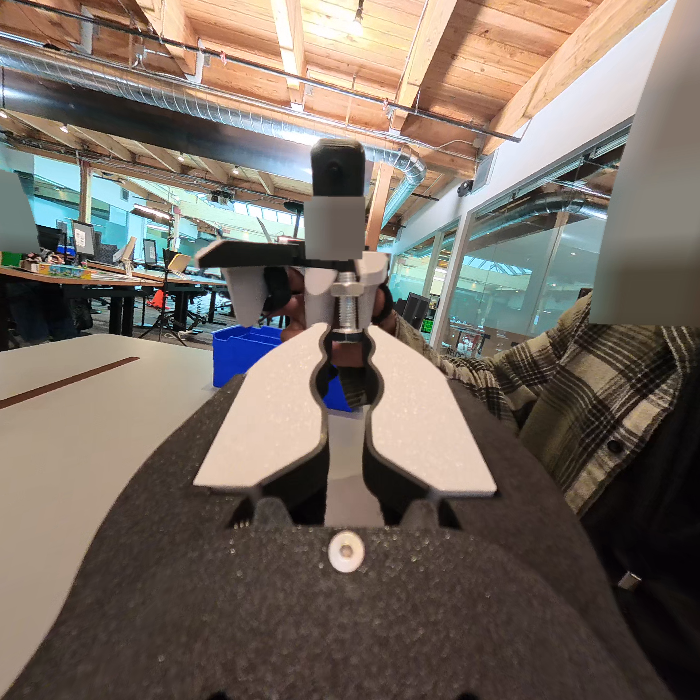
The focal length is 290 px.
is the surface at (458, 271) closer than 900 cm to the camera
Yes.
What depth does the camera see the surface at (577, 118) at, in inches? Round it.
91 in.
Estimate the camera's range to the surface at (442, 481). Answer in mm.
65 mm.
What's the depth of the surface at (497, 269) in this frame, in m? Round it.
3.89 m.
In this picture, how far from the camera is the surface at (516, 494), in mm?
63 mm.
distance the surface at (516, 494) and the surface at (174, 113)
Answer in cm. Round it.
513 cm.
